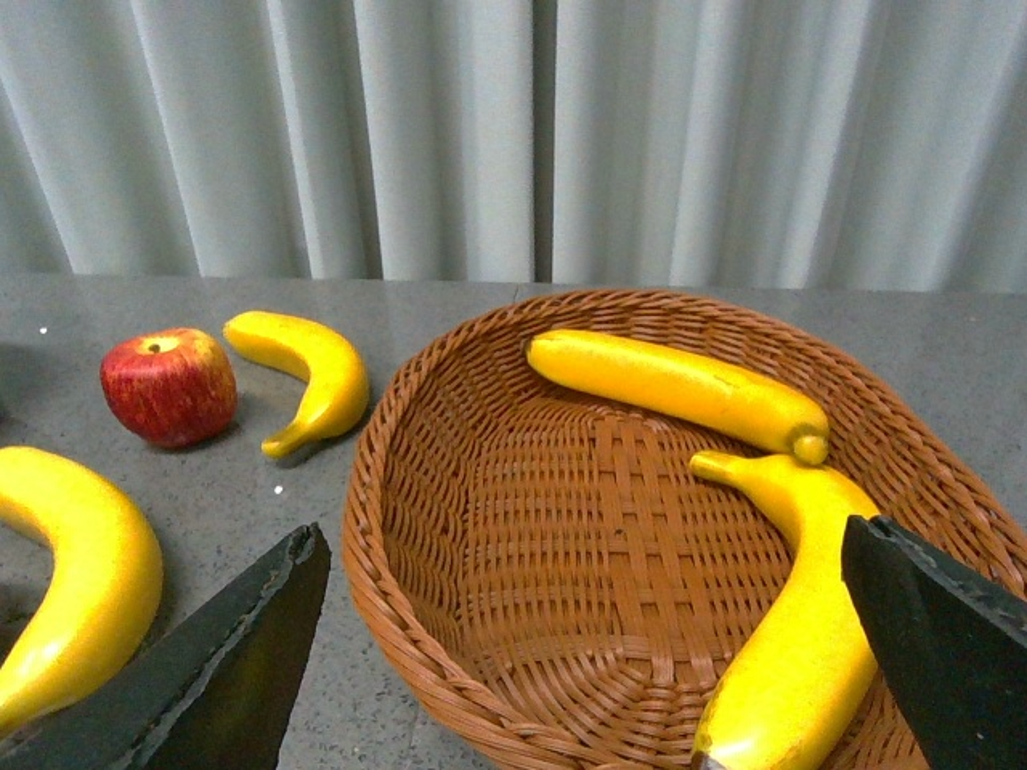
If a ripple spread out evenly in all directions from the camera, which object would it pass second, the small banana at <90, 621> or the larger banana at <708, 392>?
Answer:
the larger banana
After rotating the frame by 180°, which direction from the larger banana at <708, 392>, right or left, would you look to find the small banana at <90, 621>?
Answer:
right
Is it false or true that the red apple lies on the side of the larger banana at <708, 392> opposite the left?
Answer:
false
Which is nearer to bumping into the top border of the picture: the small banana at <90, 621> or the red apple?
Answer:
the red apple
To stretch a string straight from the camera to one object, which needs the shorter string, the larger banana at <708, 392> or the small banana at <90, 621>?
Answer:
the small banana
